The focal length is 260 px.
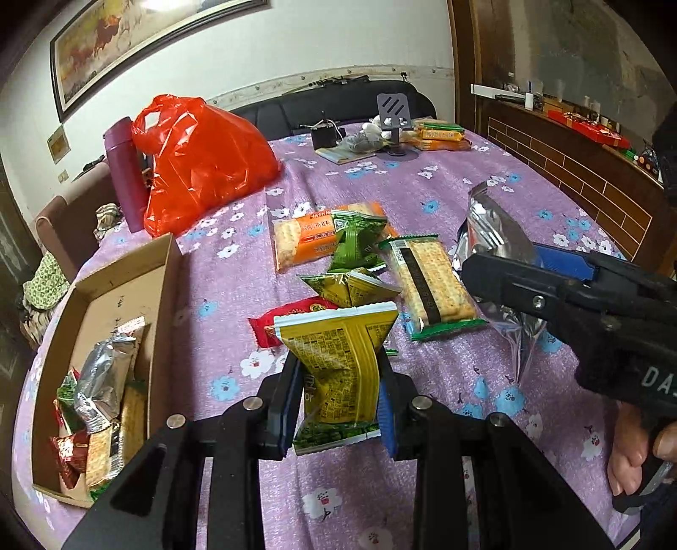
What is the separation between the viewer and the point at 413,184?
338 millimetres

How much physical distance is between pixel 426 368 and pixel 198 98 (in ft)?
1.53

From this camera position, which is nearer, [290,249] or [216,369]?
[216,369]

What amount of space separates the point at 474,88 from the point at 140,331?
5.146 ft

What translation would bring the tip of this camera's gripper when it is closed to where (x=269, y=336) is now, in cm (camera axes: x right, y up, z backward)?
(-4.9, -0.3, -5.2)

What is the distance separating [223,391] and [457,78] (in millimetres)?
1840

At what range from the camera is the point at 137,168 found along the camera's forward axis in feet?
1.12

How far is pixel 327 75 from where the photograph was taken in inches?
49.51

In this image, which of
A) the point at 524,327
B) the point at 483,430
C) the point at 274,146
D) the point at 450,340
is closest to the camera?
the point at 483,430

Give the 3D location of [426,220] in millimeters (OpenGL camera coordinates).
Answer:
(100, 73, -277)

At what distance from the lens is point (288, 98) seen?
1.24 m

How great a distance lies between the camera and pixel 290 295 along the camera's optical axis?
0.23 metres

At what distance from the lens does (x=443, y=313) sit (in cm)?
16.9

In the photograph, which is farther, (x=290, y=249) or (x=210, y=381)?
(x=290, y=249)

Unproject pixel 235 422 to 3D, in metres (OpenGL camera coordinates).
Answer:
(-0.031, -0.041, -0.066)

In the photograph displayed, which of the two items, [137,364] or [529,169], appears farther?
[529,169]

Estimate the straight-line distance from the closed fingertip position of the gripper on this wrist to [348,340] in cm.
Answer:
3.6

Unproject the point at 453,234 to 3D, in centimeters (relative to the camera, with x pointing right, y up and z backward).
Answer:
(12.4, 5.4, -25.5)

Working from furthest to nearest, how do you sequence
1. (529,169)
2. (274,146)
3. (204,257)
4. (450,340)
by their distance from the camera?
(274,146) → (529,169) → (204,257) → (450,340)

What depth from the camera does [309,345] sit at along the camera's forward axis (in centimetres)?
9.5

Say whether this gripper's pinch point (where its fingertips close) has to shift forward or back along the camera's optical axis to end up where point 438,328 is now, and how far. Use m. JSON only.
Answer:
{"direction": "forward", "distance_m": 0.035}

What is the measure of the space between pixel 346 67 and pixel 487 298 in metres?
1.79

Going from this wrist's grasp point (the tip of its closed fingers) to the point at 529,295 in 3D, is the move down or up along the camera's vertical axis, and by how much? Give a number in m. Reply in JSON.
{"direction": "up", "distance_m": 0.031}

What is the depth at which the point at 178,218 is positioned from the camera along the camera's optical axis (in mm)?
333

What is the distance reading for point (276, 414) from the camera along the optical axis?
0.237 feet

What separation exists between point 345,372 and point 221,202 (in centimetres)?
37.0

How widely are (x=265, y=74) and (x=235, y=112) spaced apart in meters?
0.33
